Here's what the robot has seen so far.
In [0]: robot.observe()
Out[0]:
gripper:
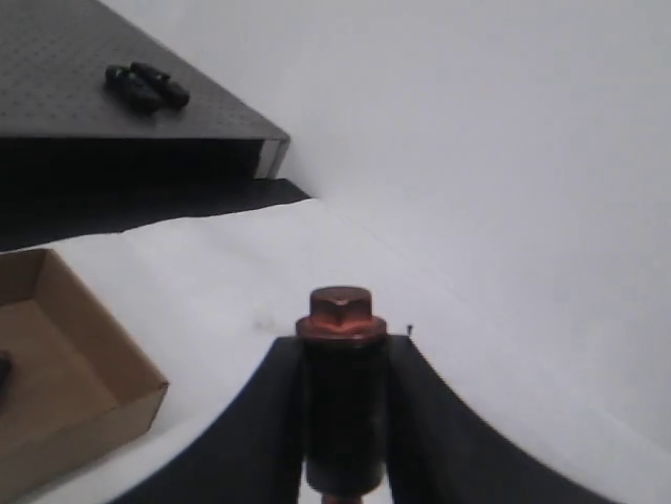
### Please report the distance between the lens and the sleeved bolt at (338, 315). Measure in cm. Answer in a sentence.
From the look of it, the sleeved bolt at (338, 315) is 10.9 cm from the camera.

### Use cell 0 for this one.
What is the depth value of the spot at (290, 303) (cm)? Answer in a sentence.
The spot at (290, 303) sits 54.1 cm from the camera.

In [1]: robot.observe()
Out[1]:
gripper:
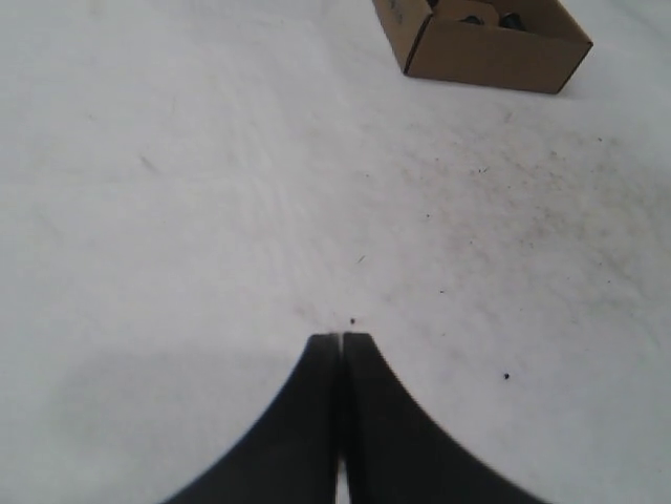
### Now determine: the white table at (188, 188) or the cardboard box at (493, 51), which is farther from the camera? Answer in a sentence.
Out of the white table at (188, 188) and the cardboard box at (493, 51), the one further from the camera is the cardboard box.

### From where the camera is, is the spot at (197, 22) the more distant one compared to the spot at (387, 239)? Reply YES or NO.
YES

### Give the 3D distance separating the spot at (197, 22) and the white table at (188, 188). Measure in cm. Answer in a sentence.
The vector from the spot at (197, 22) to the white table at (188, 188) has a length of 16.6 cm.

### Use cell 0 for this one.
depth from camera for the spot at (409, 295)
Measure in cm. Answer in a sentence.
The spot at (409, 295) appears at a camera distance of 65.6 cm.

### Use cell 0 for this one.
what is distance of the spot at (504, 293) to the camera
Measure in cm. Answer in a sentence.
The range from the camera to the spot at (504, 293) is 65.2 cm.

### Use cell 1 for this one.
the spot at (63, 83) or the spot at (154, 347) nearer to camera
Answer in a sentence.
From the camera's viewpoint, the closer of the spot at (63, 83) and the spot at (154, 347) is the spot at (154, 347).

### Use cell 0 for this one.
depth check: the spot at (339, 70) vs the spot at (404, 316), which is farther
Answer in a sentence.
Ranking the spot at (339, 70) and the spot at (404, 316) by depth, the farther comes out as the spot at (339, 70).

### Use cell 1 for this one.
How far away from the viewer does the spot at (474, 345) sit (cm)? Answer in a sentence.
Seen from the camera, the spot at (474, 345) lies at a depth of 25.9 cm.

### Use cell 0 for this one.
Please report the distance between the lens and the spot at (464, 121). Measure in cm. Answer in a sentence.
From where the picture was taken, the spot at (464, 121) is about 64.3 cm away.

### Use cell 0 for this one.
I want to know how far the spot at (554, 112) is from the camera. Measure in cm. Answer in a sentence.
Seen from the camera, the spot at (554, 112) lies at a depth of 58.3 cm.

